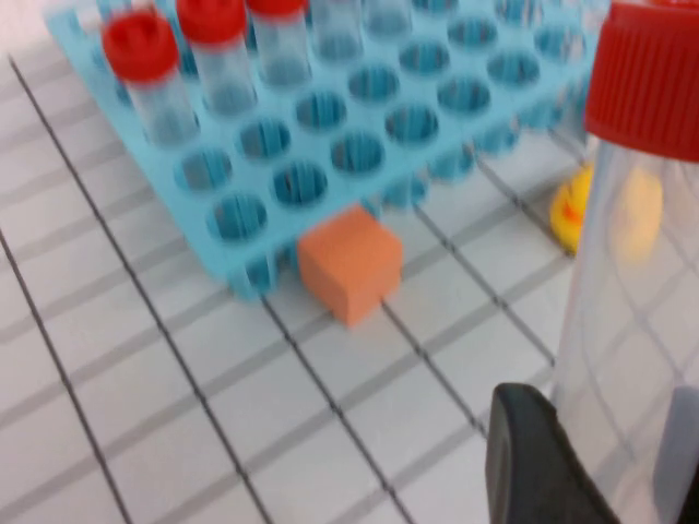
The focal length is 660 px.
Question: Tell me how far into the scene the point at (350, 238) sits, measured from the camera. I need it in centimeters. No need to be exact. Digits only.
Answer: 29

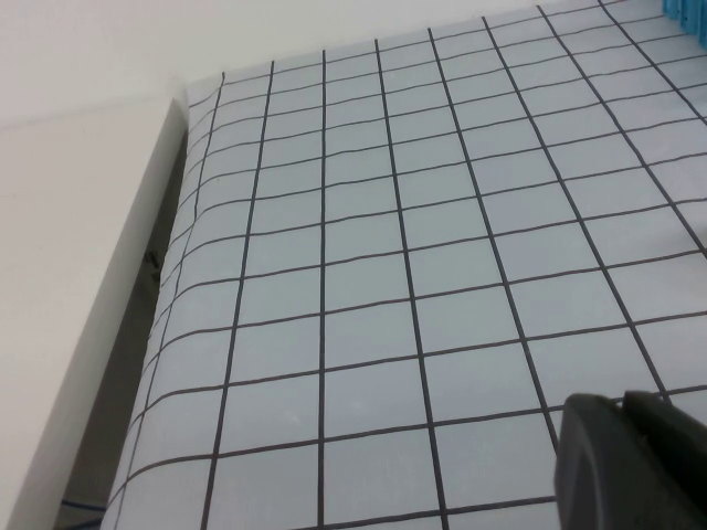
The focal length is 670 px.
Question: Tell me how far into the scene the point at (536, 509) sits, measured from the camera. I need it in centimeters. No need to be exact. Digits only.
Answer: 24

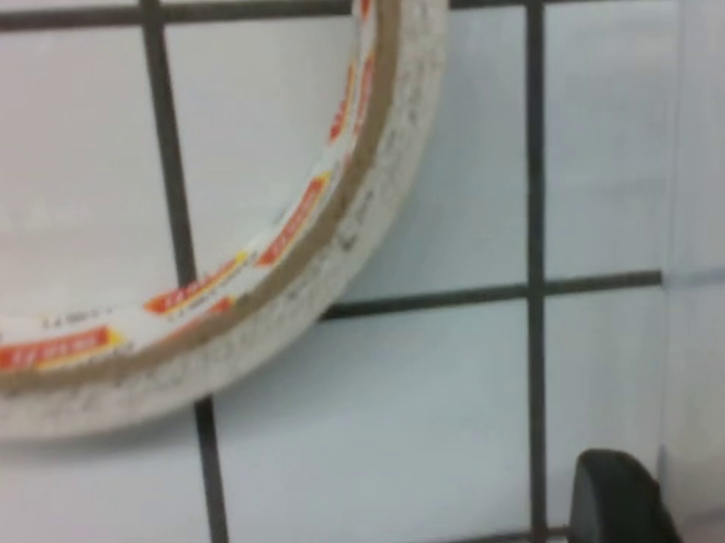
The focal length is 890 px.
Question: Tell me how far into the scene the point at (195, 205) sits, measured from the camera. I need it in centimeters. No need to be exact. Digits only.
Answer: 12

